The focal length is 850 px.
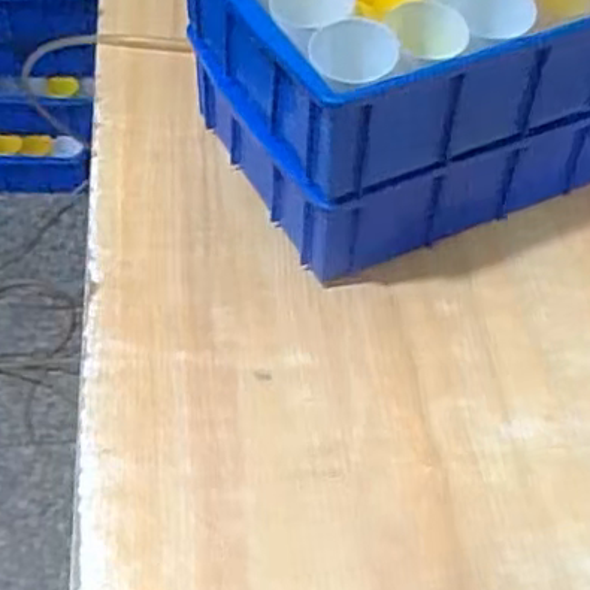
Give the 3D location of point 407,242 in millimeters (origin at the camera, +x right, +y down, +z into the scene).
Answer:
(99, -46, 741)

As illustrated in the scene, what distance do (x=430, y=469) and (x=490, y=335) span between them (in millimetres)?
134

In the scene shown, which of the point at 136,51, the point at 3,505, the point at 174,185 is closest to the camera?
the point at 174,185

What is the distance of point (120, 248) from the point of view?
0.746 meters

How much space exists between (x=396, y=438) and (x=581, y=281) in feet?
0.758

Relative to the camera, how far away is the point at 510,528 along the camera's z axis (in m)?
0.600

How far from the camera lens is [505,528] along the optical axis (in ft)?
1.966

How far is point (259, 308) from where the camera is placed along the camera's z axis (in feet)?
2.360

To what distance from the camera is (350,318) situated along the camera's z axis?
71.5 cm

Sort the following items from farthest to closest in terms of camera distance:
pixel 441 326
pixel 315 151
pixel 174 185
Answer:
pixel 174 185, pixel 441 326, pixel 315 151

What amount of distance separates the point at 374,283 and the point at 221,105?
20.3 centimetres

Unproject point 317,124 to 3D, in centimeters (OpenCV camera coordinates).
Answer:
(1.7, -12.3, 61.5)

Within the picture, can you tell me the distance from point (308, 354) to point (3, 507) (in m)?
0.903

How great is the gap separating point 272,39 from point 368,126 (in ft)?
0.328

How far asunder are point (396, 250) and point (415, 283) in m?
0.034

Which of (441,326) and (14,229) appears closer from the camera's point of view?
(441,326)

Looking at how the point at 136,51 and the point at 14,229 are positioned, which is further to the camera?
the point at 14,229

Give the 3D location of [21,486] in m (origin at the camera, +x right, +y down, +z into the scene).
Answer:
(-0.444, 0.312, 1.419)

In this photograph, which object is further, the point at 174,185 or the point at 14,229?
the point at 14,229

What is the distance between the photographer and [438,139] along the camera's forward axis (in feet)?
2.138

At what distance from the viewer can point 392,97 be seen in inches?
22.76

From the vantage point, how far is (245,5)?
2.069 ft

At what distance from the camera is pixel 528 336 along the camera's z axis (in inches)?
27.39
